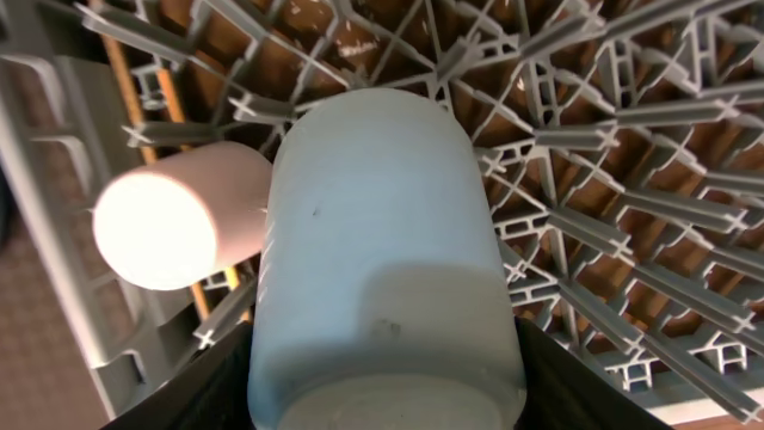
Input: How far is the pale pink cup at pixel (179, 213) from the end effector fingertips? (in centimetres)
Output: roughly 11.8 cm
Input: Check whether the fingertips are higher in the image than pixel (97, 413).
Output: yes
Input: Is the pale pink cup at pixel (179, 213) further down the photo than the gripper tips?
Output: no
